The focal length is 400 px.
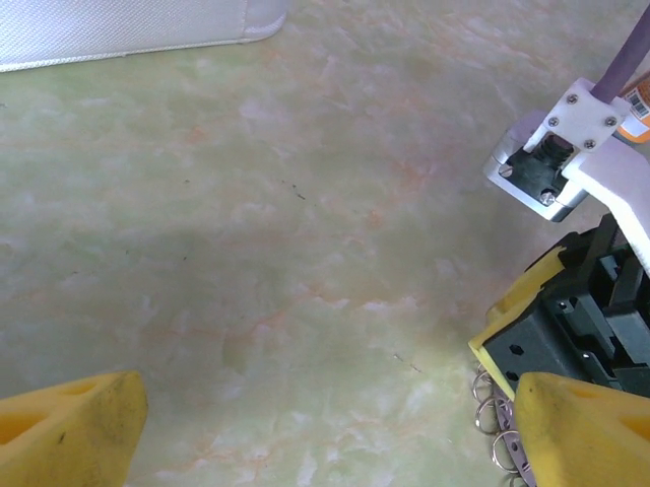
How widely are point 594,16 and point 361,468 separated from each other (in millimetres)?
557

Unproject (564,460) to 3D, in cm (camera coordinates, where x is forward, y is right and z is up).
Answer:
(7.7, 4.6, -4.2)

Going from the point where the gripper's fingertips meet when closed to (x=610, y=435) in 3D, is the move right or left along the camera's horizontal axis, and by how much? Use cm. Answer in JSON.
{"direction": "right", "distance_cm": 4.5}

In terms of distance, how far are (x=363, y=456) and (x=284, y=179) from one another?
0.162m

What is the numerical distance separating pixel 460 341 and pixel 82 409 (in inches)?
8.41

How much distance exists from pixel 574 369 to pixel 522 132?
0.099m

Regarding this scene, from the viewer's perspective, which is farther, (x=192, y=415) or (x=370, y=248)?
(x=370, y=248)

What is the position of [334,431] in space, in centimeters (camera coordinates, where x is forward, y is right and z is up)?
(20.0, 0.5, -9.5)

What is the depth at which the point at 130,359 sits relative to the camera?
0.185 m

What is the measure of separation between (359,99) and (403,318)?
16.4 cm

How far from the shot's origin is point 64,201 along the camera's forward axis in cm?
20.4

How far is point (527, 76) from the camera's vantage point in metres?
0.377

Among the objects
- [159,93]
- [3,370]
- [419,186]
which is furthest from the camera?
[419,186]

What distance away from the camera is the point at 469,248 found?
0.894 ft

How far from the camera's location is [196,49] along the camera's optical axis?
0.268 metres

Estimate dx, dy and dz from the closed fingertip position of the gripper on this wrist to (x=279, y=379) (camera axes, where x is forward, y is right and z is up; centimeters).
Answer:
(10.7, -2.4, -4.0)

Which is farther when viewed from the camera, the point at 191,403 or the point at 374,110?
the point at 374,110

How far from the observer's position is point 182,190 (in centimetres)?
22.6

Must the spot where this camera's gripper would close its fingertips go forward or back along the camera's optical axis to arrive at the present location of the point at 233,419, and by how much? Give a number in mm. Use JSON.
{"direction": "forward", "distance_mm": 93}

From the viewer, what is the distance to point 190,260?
21.2 cm

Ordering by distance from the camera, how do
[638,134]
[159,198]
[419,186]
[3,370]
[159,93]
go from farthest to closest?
[638,134]
[419,186]
[159,93]
[159,198]
[3,370]

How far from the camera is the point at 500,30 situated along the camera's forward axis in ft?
1.291

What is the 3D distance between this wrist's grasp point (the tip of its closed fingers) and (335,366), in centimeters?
12.4

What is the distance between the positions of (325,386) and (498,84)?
30.6 centimetres

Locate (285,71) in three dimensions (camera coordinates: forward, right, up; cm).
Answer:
(28.5, -2.8, 12.3)

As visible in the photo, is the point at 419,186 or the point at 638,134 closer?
the point at 419,186

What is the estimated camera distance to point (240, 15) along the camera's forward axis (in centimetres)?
25.8
